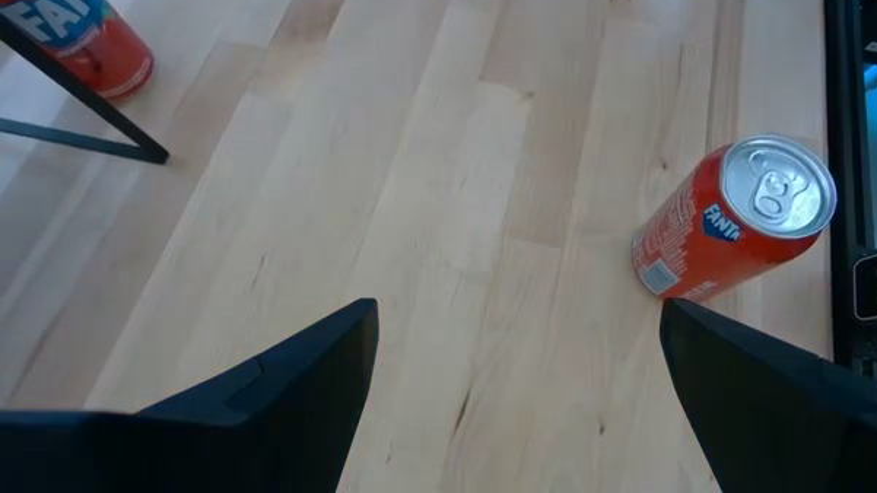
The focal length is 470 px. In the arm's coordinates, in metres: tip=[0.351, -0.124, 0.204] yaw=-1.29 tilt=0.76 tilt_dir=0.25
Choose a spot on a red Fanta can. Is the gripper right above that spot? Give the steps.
Red Fanta can: pixel (53, 5)
Spot straight below the gripper: (479, 395)
Error right in the image ≈ -0.281 m
Error up in the image ≈ 0.236 m
Image right, in the arm's axes = (cos(yaw), sin(yaw)) = (cos(-1.29), sin(-1.29)) = (0.277, -0.961)
Image up, in the arm's axes = (-sin(yaw), cos(yaw)) = (0.961, 0.277)
Move = error right × image right + error up × image up = -0.281 × (0.277, -0.961) + 0.236 × (0.961, 0.277) = (0.149, 0.335) m
New position = tip + move = (0.351, -0.124) + (0.149, 0.335) = (0.500, 0.211) m
Distance to move = √(0.149² + 0.335²) = 0.367 m
Lined up (within 0.02 m)? 0.367 ≥ 0.02, so no
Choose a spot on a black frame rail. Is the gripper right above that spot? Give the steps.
Black frame rail: pixel (151, 152)
Spot straight below the gripper: (479, 395)
Error right in the image ≈ -0.247 m
Error up in the image ≈ 0.174 m
Image right, in the arm's axes = (cos(yaw), sin(yaw)) = (cos(-1.29), sin(-1.29)) = (0.277, -0.961)
Image up, in the arm's axes = (-sin(yaw), cos(yaw)) = (0.961, 0.277)
Move = error right × image right + error up × image up = -0.247 × (0.277, -0.961) + 0.174 × (0.961, 0.277) = (0.099, 0.286) m
New position = tip + move = (0.351, -0.124) + (0.099, 0.286) = (0.450, 0.162) m
Distance to move = √(0.099² + 0.286²) = 0.303 m
Lined up (within 0.02 m)? 0.303 ≥ 0.02, so no
